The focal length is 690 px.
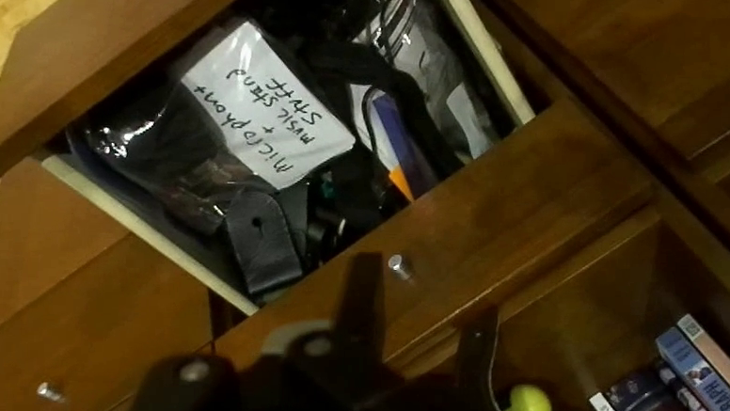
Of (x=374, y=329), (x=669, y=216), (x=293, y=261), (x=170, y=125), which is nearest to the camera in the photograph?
(x=374, y=329)

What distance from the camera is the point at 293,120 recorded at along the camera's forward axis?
516mm

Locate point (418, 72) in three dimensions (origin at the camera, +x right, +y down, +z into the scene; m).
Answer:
(0.041, -0.101, 0.524)

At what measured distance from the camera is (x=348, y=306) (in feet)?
0.437

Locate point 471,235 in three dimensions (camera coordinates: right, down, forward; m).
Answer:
(0.077, 0.022, 0.491)

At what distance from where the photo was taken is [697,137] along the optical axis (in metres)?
0.428

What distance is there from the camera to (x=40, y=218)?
1.025m

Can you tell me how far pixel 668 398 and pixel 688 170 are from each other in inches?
7.75

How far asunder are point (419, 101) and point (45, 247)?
2.104 feet

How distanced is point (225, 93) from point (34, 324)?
0.478m

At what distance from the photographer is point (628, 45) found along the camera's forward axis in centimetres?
51.3

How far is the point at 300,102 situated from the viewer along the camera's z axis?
50.8 centimetres

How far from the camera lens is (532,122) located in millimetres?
519

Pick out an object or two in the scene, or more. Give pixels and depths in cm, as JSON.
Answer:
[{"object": "yellow-green ball", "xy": [529, 410], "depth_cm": 50.3}, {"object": "handwritten card", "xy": [265, 106], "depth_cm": 50.7}]

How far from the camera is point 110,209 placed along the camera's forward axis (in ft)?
1.683

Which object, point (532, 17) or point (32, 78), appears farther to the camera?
point (532, 17)

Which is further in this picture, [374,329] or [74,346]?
[74,346]

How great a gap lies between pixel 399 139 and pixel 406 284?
0.361 feet
